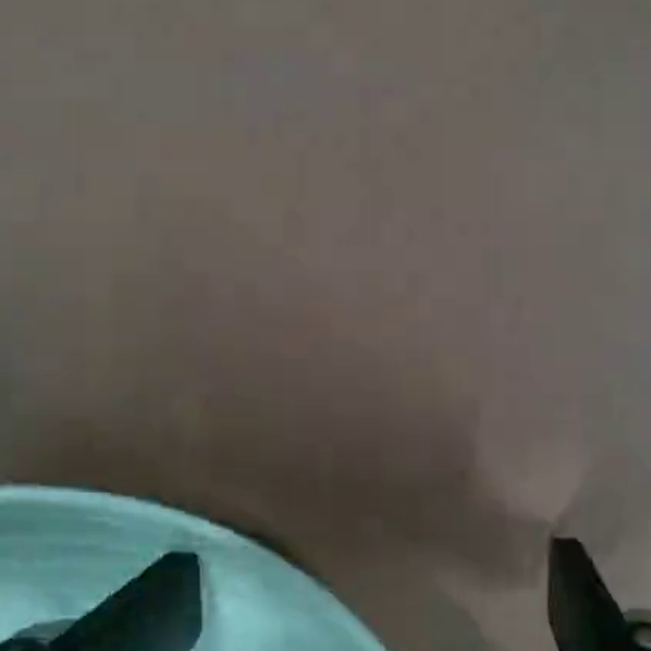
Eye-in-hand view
To aim the arm at the green plate near [276, 630], jog it 2.4 centimeters left and 1.7 centimeters down.
